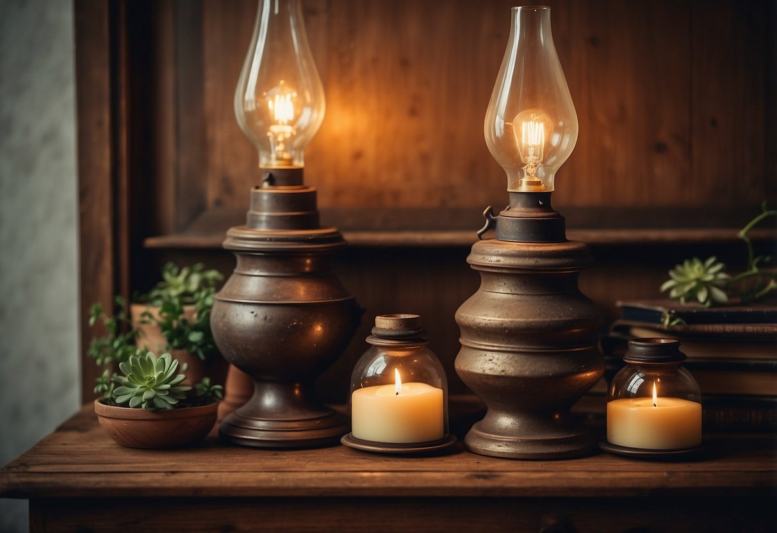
1. How much distance separates the camera from the small clay bowl planter at (157, 424) in cm? A rough figure will do. Return JSON.
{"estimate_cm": 112}
2. How much distance separates the camera from the oil lamp at (530, 267) in cm? A rough figure will do. Return JSON.
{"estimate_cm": 109}
3. How much distance separates the camera from the green succulent rosette at (150, 382) in cm? A rough figure will do. Return JSON.
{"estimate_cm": 113}
4. How much distance separates the camera from the turned metal lamp base at (283, 317) in cm? A rough figure will do. Return JSON.
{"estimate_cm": 114}
5. How much distance separates the camera from the glass dome candle jar at (398, 391) in cm? A rough figure will do. Return JSON.
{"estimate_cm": 112}
6. How much distance separates the camera from the lit candle at (654, 423) in cm? A rough figure will do. Return JSON.
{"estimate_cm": 109}
7. Which lies at a shorter distance from the camera: the spot at pixel (700, 252) or the spot at pixel (541, 415)? Return JSON.
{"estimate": "spot at pixel (541, 415)"}
